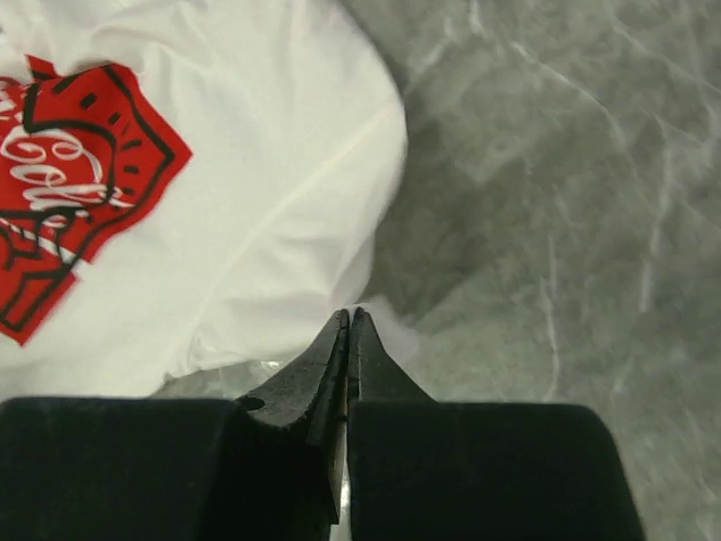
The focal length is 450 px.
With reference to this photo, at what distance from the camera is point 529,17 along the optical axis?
24.1cm

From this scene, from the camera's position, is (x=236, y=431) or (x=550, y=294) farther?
(x=550, y=294)

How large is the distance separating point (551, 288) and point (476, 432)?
0.227m

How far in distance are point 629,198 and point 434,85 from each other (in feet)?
0.407

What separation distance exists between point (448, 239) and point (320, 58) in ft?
0.465

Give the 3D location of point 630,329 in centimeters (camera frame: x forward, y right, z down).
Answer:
(22.4, 13.7, 3.0)

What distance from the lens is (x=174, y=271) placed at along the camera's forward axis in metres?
0.303

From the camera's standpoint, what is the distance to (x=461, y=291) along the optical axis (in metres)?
0.258

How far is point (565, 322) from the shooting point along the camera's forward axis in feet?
0.774

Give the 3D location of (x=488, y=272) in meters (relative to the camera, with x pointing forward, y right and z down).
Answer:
(0.252, 0.072, 0.001)

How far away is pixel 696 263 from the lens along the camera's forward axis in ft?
0.696

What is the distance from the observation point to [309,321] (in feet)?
0.851

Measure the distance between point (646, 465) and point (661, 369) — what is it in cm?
4.9

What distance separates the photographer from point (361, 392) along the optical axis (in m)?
0.083

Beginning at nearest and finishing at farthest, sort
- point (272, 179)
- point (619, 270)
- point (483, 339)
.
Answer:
point (619, 270) → point (483, 339) → point (272, 179)

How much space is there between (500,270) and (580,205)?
0.053 metres

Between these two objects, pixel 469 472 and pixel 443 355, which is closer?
pixel 469 472

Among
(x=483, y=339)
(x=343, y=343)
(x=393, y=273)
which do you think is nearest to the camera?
(x=343, y=343)

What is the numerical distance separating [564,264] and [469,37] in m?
0.140

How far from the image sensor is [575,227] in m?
0.234

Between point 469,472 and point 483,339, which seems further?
point 483,339

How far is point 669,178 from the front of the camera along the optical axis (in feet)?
0.709

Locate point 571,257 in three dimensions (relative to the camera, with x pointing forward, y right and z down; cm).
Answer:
(23.5, 11.2, -0.7)
